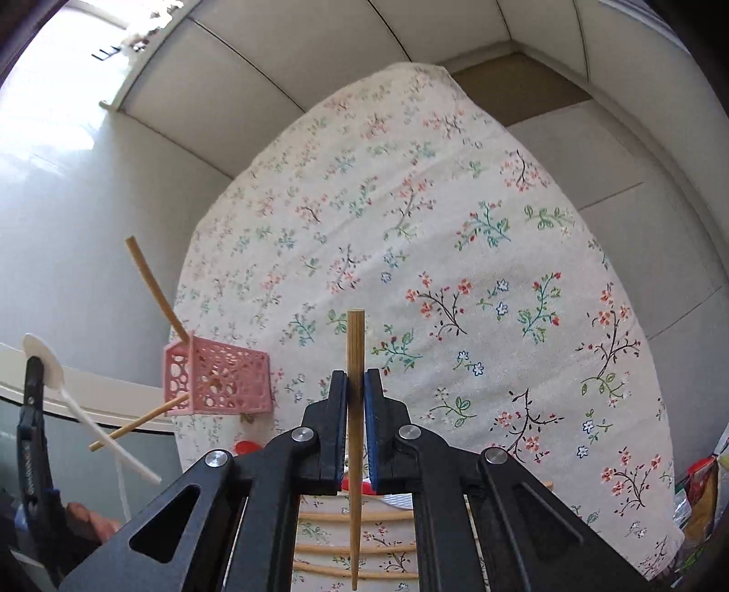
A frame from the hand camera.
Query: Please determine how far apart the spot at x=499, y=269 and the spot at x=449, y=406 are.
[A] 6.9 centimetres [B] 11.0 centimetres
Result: B
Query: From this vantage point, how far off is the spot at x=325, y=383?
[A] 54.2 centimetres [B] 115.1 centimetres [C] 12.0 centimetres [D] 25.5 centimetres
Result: D
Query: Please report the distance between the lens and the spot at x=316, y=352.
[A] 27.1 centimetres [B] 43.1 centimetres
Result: A
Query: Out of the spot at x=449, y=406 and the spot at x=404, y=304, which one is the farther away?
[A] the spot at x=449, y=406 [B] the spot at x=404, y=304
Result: B
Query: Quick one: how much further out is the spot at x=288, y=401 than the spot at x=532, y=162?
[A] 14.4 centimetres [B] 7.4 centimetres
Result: B
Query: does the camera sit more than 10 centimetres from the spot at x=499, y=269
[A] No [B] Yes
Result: B
